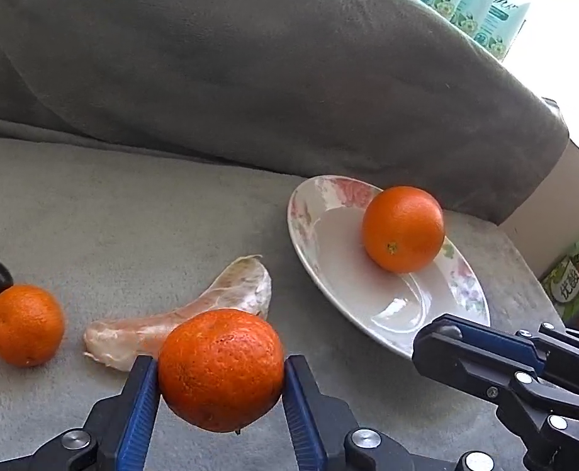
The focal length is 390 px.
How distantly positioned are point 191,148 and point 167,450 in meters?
0.233

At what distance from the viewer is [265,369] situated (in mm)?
104

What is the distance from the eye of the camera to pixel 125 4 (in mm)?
195

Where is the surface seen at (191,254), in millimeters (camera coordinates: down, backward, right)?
(11, -229, -60)

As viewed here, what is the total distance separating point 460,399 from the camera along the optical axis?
0.775 ft

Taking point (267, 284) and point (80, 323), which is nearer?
point (80, 323)

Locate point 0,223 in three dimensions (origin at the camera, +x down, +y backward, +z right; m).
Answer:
(-0.010, -0.180, -0.166)

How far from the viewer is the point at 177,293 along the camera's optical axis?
0.204 m

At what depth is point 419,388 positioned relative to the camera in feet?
0.750

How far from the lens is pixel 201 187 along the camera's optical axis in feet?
0.926

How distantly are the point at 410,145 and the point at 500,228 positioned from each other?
9.79 inches

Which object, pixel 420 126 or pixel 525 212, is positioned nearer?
pixel 420 126

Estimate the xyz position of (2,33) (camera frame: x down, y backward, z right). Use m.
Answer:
(-0.143, -0.180, -0.182)

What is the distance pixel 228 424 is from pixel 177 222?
0.548 ft

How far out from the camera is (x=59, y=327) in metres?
0.139

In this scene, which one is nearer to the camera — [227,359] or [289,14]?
[227,359]

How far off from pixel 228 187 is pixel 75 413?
0.664 feet

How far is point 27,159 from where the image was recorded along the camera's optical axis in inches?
8.89

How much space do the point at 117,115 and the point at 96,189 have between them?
66mm

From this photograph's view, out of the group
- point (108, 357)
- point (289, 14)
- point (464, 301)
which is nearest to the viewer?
point (108, 357)

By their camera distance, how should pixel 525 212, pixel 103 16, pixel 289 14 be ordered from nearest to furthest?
pixel 103 16 < pixel 289 14 < pixel 525 212

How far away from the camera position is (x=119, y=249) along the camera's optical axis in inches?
8.20

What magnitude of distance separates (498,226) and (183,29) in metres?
0.508
